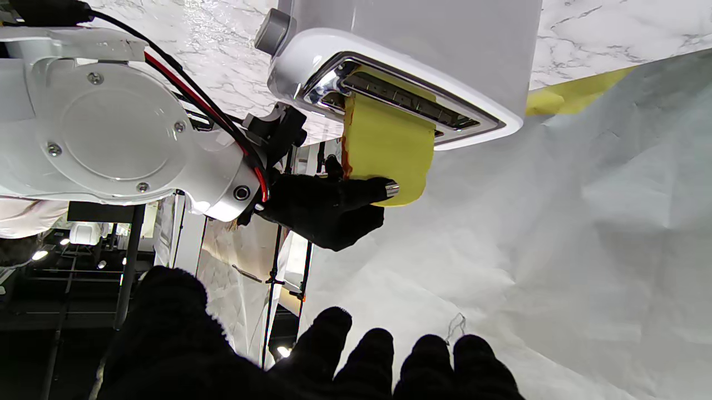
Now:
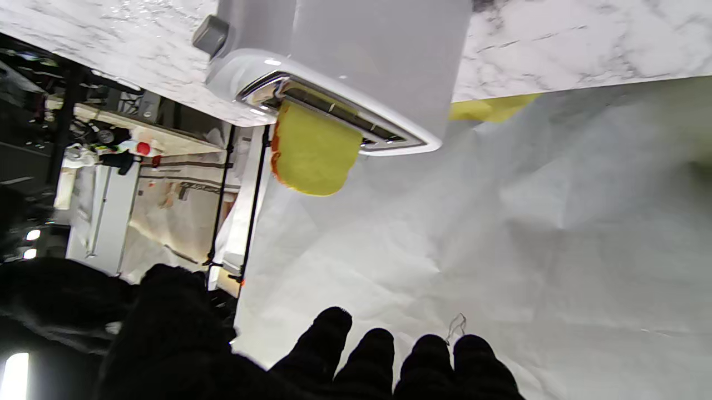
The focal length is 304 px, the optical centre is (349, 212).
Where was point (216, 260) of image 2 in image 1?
[278, 278]
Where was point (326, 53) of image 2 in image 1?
[391, 27]
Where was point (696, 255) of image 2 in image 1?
out of view
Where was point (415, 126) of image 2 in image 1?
[492, 104]
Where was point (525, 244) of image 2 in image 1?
[622, 248]
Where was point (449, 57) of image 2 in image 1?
[524, 26]
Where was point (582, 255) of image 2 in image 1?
[701, 258]
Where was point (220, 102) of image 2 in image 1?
hidden
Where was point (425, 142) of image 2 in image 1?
[502, 123]
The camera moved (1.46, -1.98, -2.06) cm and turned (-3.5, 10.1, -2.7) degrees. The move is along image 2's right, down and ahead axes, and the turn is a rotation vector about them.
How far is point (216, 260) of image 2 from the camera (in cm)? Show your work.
Match in image 1: (278, 278)
Lens distortion: small
With the camera's turn undone = (278, 278) rotated by (3.5, -10.1, 2.7) degrees = (217, 257)
Parallax in y = 257 − 260 = -3 px, too small to triangulate
Estimated depth ≈ 154.2 cm
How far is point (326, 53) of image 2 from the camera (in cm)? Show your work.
Match in image 1: (391, 27)
Lens distortion: small
With the camera's turn undone = (391, 27) rotated by (3.5, -10.1, 2.7) degrees = (347, 4)
Parallax in y = 4 − 53 = -49 px
Pixels from centre = 4 − 212 = -208 px
Depth = (focal length × move down − pixels from centre × move ahead) / parallax = (304 × (-1.98) − (-208) × (-2.06)) / (-49) = (-601.92 − 428.48) / (-49) = -1030.4 / (-49) = 21.0 cm
